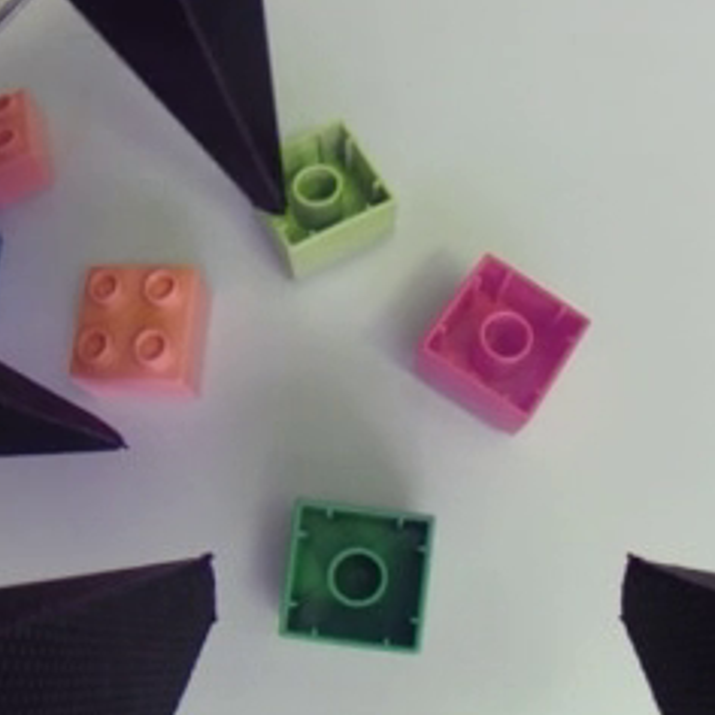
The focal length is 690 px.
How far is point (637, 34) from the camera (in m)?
0.23
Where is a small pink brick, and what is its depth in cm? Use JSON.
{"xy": [504, 337], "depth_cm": 17.2}
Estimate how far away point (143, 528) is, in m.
0.17
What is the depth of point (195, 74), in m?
0.12
